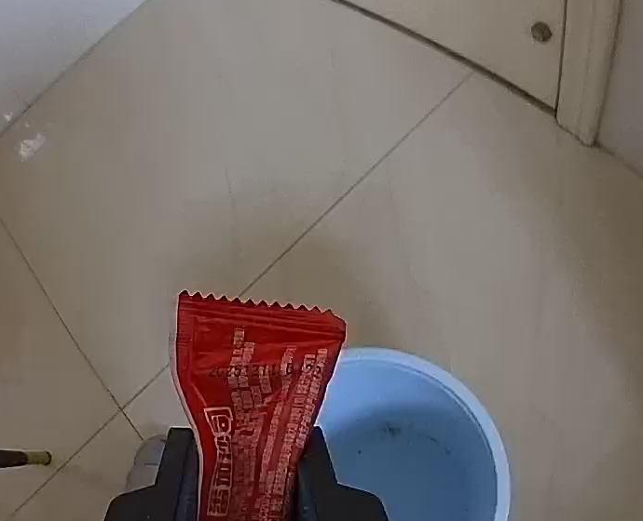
What is the distance between the camera and the spot at (x=276, y=426)?
=> approx. 10.2 centimeters
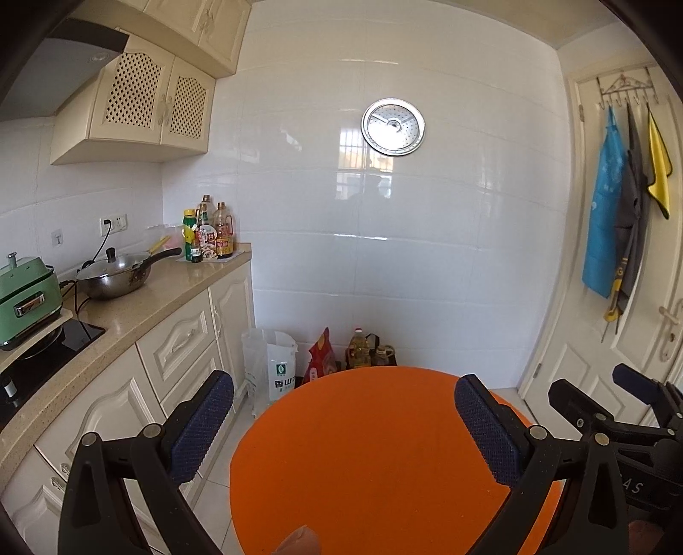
What is the distance between the camera and the spot at (x=167, y=322)?
=> approx. 61.4 centimeters
